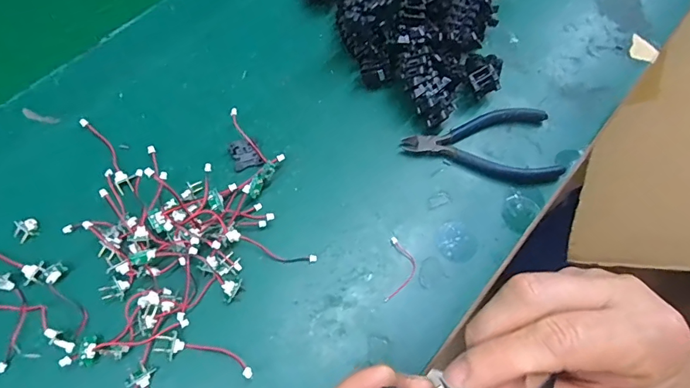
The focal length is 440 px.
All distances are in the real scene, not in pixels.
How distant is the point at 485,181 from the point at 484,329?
165 mm

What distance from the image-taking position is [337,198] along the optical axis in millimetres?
319

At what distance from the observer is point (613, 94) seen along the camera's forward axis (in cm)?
38.2

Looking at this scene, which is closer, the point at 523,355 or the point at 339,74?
the point at 523,355

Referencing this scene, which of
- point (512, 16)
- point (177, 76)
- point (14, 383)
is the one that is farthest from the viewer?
point (512, 16)

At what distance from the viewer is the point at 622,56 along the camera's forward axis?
1.321ft

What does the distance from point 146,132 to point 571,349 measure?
30.0cm

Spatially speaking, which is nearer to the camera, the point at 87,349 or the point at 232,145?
the point at 87,349

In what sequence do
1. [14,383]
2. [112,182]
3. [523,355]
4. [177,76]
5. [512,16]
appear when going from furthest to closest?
[512,16] > [177,76] > [112,182] > [14,383] > [523,355]

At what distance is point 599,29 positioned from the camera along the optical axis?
41.6 cm

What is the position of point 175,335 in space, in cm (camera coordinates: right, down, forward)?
(-10.2, 8.5, 26.8)

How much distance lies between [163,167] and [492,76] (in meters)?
0.255

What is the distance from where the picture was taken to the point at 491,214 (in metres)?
0.324

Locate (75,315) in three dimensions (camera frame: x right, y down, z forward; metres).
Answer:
(-0.165, 0.074, 0.272)

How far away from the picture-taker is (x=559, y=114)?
36.4 centimetres

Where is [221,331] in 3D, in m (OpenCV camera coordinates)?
(-0.076, 0.084, 0.273)

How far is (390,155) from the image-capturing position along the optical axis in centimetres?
33.7

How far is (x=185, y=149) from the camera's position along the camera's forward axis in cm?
32.3

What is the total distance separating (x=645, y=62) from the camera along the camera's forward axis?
401mm

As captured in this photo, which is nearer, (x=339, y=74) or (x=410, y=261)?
(x=410, y=261)

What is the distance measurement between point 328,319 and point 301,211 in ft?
0.247

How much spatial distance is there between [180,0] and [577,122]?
0.352 meters

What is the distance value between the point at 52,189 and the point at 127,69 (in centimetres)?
11.0
